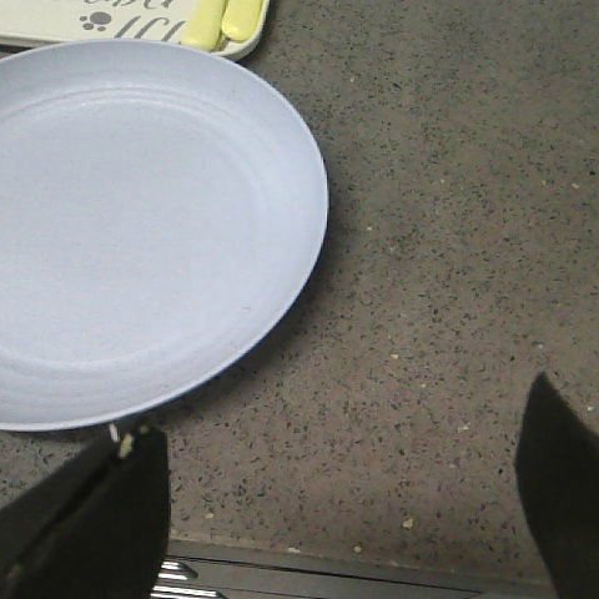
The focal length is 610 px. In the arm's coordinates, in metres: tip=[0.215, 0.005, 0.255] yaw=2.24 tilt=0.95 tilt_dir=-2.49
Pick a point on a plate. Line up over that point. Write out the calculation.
Plate: pixel (129, 190)
Going straight down, the gripper lands at: (334, 580)
Gap right in the picture ~ -0.107 m
Gap up in the picture ~ 0.190 m
Picture right, in the arm's axes = (cos(yaw), sin(yaw)) = (cos(2.24), sin(2.24)) = (-0.620, 0.784)
Picture up, in the arm's axes = (-sin(yaw), cos(yaw)) = (-0.784, -0.620)
Move = gap right * picture right + gap up * picture up = -0.107 * (-0.620, 0.784) + 0.190 * (-0.784, -0.620) = (-0.083, -0.202) m
Goal = tip + move = (0.215, 0.005) + (-0.083, -0.202) = (0.132, -0.197) m
Length of the move = sqrt((-0.083)**2 + (-0.202)**2) = 0.218 m
Lined up before moving (within 0.02 m)? 0.218 >= 0.02, so no
